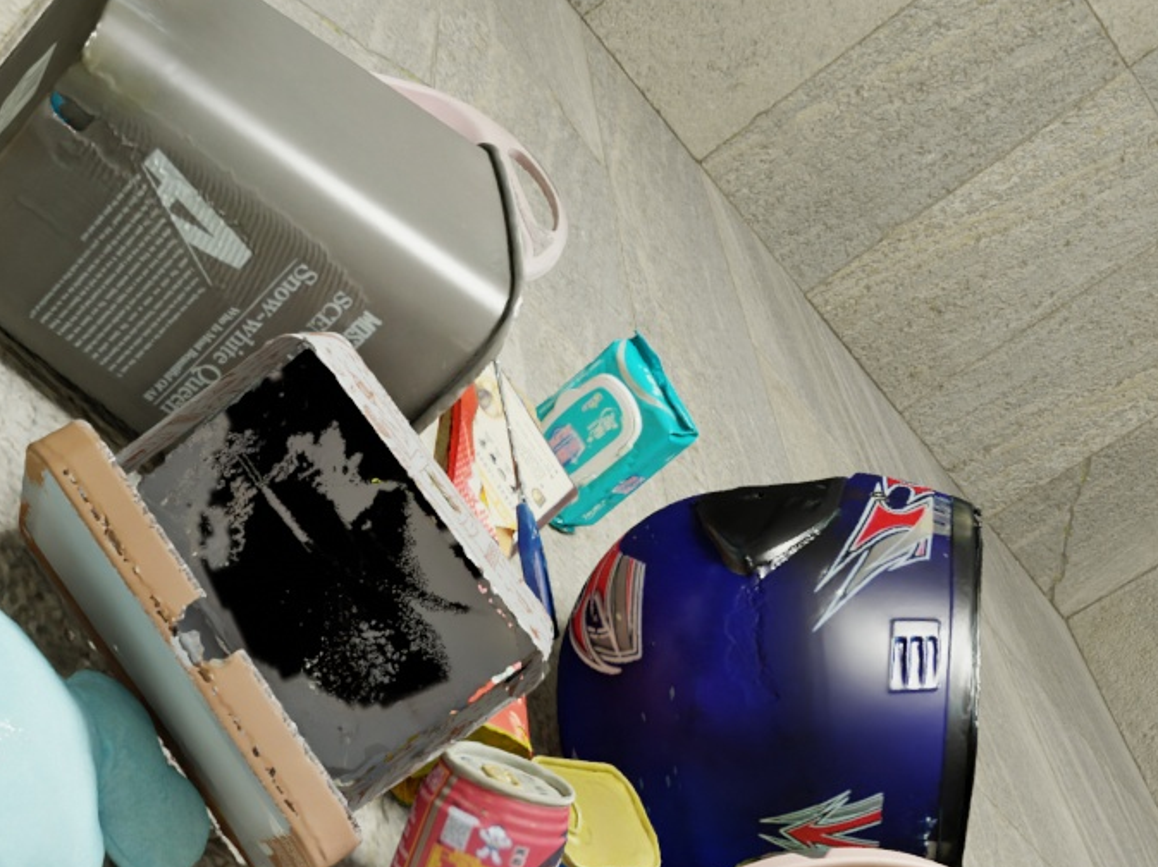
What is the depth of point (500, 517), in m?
0.769
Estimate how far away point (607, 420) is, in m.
1.122
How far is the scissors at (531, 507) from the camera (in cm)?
90.8
